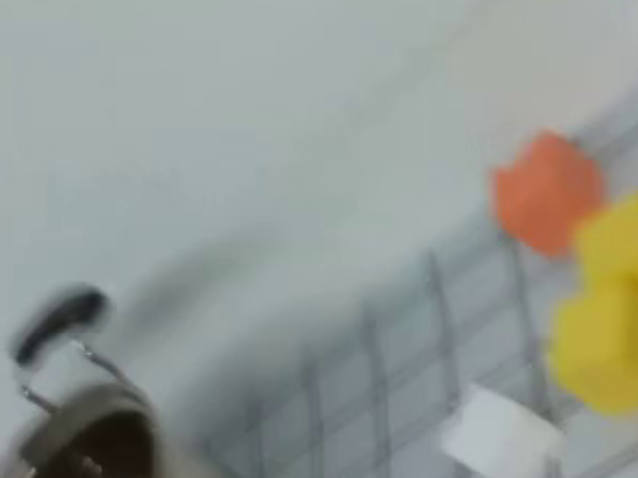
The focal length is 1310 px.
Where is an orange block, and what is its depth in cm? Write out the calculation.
Location: (550, 189)
Edges: (511, 234), (581, 154)
Span in pixels = sqrt((581 - 511)^2 + (234 - 154)^2) = 106 px
Real span: about 4.9 cm
Distance from the camera = focal length * real span / span in pixels = 1310 * 4.9 / 106 = 60.6 cm
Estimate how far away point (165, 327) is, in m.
0.756
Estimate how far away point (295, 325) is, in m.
0.750
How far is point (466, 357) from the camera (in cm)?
63.4
